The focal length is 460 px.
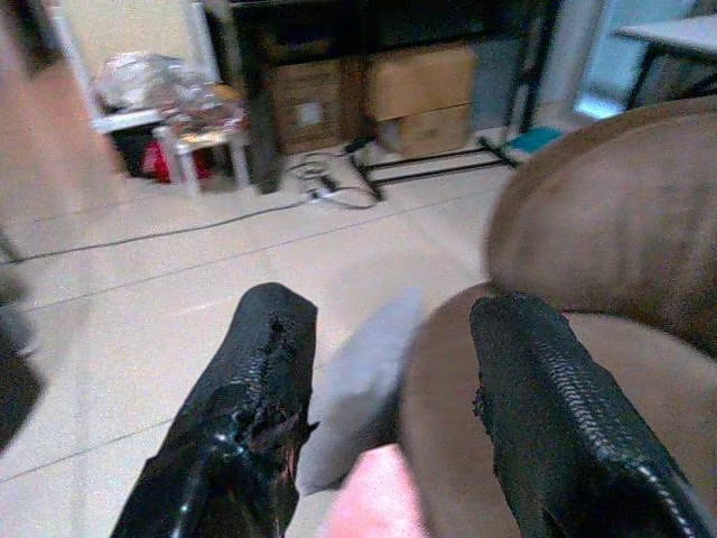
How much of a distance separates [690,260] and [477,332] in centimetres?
75.7

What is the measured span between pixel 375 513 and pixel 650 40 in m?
1.024

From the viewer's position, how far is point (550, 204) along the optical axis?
0.710 meters

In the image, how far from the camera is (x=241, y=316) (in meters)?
0.084

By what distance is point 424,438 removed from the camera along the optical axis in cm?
63.0

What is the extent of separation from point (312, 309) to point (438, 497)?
0.568 meters

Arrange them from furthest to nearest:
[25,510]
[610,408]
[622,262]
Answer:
[25,510] → [622,262] → [610,408]

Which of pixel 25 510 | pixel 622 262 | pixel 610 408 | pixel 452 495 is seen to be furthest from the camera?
pixel 25 510

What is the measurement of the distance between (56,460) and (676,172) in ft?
4.337

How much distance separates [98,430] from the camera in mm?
1063

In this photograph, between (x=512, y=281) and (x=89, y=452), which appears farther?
(x=89, y=452)

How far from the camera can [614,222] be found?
705mm

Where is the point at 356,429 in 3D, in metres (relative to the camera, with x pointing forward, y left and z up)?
(0.757, 0.007, -0.272)

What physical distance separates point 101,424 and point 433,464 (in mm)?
861

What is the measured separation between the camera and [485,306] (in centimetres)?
10.3

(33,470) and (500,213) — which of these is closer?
(500,213)

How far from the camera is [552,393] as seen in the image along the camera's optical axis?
0.065m

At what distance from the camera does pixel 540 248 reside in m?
0.732

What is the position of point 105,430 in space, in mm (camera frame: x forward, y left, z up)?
(1062, 597, -385)

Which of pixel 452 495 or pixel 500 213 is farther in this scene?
pixel 500 213

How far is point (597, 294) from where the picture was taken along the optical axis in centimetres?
76.3

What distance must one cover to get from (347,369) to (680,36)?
36.72 inches

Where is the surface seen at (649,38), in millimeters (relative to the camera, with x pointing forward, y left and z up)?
(935, -588, 465)
